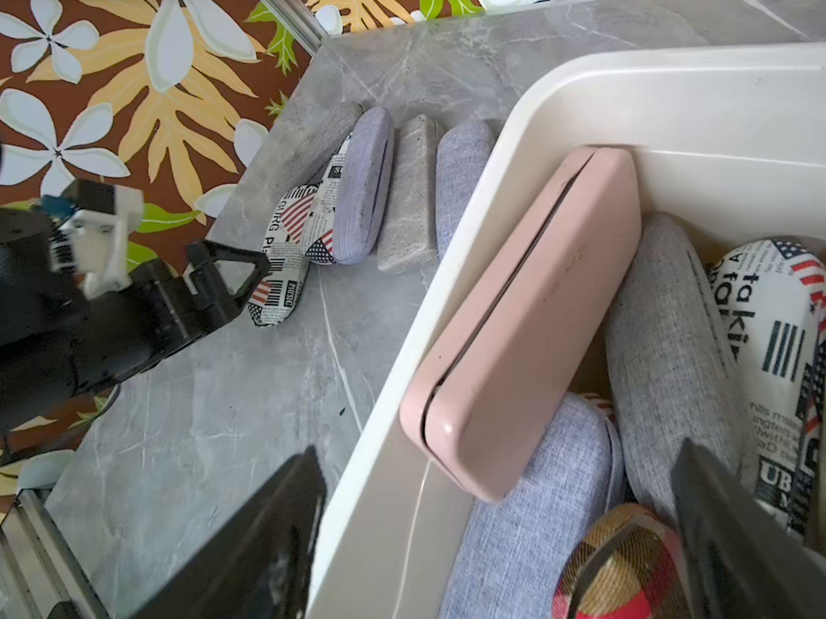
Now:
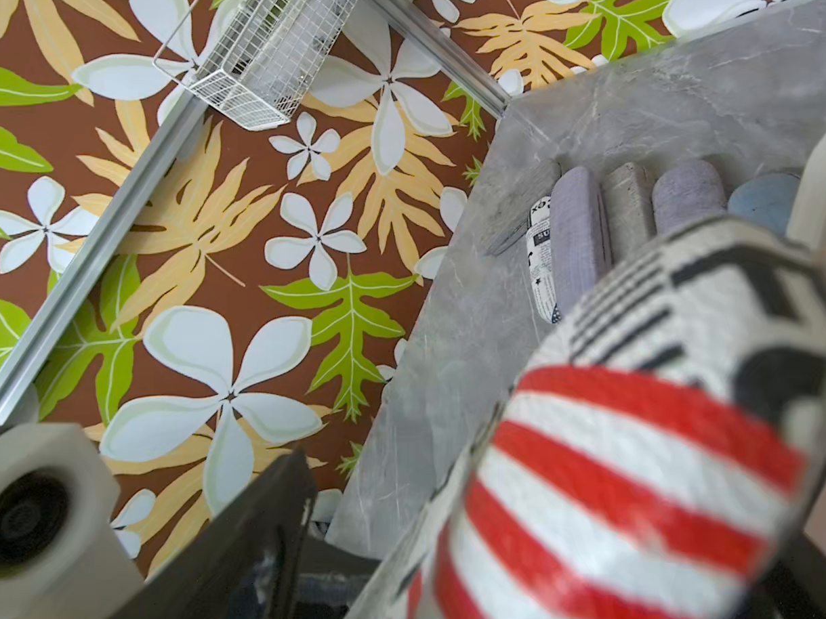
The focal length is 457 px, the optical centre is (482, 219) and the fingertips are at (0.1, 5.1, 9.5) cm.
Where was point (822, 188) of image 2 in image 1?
[514, 135]
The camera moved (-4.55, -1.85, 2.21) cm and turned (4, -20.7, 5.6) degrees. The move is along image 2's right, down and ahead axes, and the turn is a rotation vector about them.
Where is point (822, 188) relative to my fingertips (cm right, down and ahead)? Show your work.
In image 1: (514, 135)
Lens distortion: small
Corrected for the turn = (514, 135) rotated by (-4, 20.7, -5.6) degrees = (683, 150)
Disparity in x = 683 − 822 = -139 px
Pixels from centre = 683 − 482 = 201 px
Depth = (focal length × move right − pixels from centre × move ahead) ÷ disparity = (457 × (-4.55) − 201 × 2.21) ÷ (-139) = (-2079.35 − 444.21) ÷ (-139) = -2523.56 ÷ (-139) = 18.2 cm
Right of the camera = (x − centre x) × depth ÷ focal length = (822 − 482) × 18.2 ÷ 457 = 13.5 cm
Down from the camera = (y − centre y) × depth ÷ focal length = (188 − 219) × 18.2 ÷ 457 = -1.2 cm
Offset = (right, down, depth) − fingertips = (13.5, -1.2, 18.2) − (0.1, 5.1, 9.5) = (13.4, -6.3, 8.7) cm
If I closed now, would that point be between the fingertips? no
